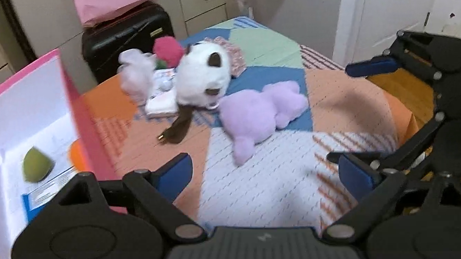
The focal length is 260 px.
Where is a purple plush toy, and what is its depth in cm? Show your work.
Location: (251, 114)
Edge pixels: (227, 132), (308, 105)
Size in pixels = √((308 − 227)² + (132 − 105)²) = 85 px
Physical size ≈ 9.8 cm
Depth = focal length × physical size ÷ size in pixels = 260 × 9.8 ÷ 85 = 30.0 cm
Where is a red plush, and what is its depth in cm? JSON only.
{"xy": [166, 48], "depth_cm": 35.4}
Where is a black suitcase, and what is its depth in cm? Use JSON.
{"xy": [147, 22], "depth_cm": 81.8}
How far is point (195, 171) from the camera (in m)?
0.27
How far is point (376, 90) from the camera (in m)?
0.35
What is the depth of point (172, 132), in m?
0.29
